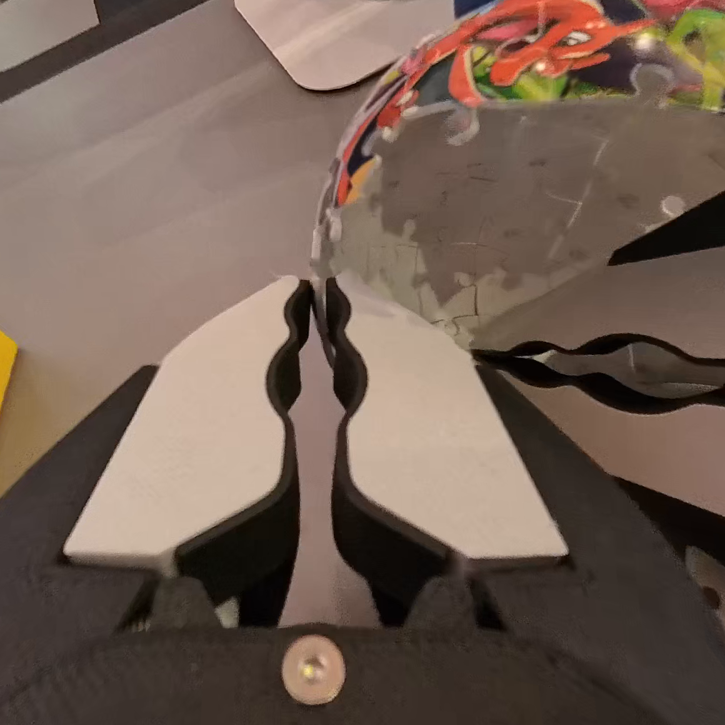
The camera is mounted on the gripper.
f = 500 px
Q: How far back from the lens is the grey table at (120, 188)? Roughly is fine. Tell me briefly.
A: That's 28 centimetres.
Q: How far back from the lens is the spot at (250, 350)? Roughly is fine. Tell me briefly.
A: That's 10 centimetres.
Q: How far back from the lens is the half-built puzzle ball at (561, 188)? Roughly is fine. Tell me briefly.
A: That's 14 centimetres.
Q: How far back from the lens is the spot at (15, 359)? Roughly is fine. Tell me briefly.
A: That's 24 centimetres.
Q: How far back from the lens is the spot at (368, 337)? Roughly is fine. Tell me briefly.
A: That's 10 centimetres.
